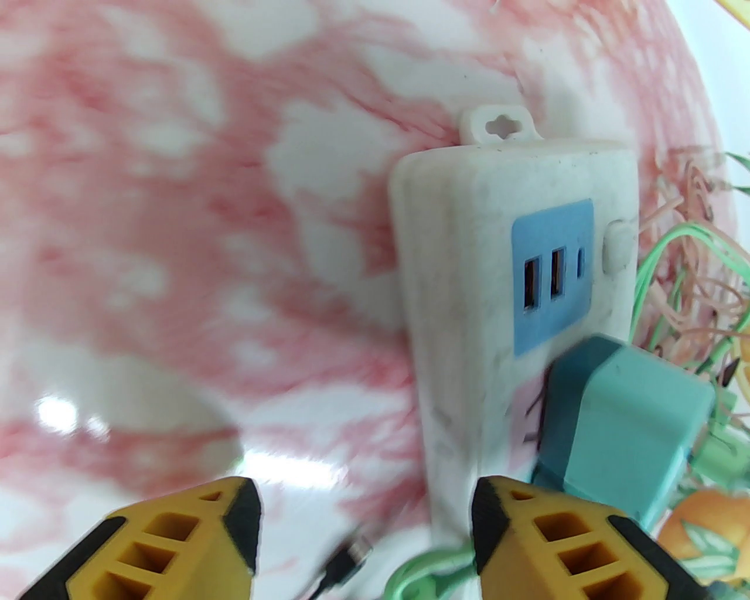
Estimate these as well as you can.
Prompt: If the teal plug at (621, 420) tows the white power strip at (456, 246) behind it, which way is the pair heading in the image, left or right?
Response: right

Prompt: Sweeping your gaze from the left side of the picture, which of the teal plug at (621, 420) or the white power strip at (456, 246) would you notice later?
Response: the teal plug

